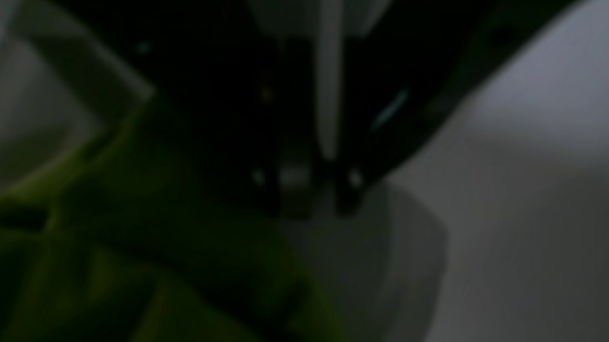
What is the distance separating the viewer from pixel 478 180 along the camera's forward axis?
10.1 centimetres

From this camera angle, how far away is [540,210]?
0.328 ft

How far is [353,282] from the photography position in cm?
10.9

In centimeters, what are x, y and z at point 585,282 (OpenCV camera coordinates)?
(6.5, 2.6, 10.0)

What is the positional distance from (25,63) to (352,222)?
0.322 feet

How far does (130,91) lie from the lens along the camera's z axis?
0.373ft

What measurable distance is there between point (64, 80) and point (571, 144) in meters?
0.129

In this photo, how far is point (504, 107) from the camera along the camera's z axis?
0.323ft

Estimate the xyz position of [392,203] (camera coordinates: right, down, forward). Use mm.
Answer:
(22, 9, 105)

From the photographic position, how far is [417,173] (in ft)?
0.340

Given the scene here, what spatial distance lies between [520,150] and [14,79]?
133 mm

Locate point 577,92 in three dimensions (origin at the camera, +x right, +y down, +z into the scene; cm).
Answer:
(6.2, -1.8, 9.5)

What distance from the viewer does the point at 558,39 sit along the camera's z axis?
95 millimetres

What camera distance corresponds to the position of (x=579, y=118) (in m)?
0.096

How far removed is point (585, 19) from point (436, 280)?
0.228 feet

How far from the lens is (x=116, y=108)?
0.377ft
